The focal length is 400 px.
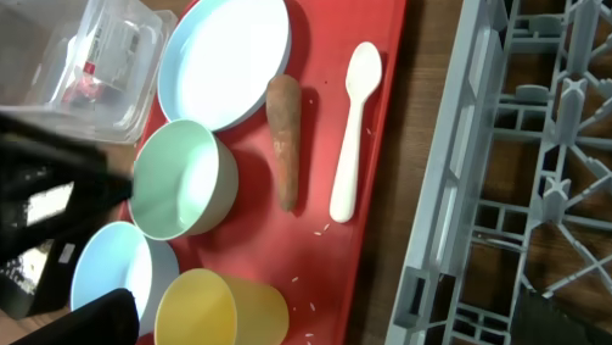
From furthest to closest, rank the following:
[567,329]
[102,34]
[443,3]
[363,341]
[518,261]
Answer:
[102,34] > [443,3] > [363,341] > [518,261] > [567,329]

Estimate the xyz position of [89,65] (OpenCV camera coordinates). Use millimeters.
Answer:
(-241, -120, 447)

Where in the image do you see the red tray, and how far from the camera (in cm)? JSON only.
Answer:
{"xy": [377, 20], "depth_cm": 36.4}

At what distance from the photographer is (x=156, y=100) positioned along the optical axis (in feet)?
1.59

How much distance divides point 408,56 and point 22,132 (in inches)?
11.44

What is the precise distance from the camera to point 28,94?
665 millimetres

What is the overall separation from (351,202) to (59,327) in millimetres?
262

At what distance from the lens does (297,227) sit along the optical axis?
35.0cm

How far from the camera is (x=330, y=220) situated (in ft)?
1.10

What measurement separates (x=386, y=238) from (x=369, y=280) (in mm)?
36

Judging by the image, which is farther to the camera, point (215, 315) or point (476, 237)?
point (215, 315)

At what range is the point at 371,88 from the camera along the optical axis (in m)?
0.34

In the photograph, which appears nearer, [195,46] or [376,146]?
[376,146]

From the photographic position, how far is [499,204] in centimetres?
26.1

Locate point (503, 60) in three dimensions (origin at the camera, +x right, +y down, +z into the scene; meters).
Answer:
(0.142, -0.081, 0.275)

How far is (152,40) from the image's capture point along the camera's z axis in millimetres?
515

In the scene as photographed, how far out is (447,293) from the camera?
0.865ft
